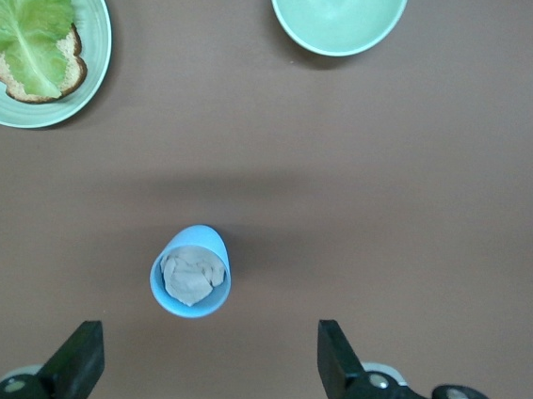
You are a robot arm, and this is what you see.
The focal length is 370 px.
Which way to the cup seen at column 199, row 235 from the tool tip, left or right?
left
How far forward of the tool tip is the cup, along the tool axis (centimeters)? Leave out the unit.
22.4
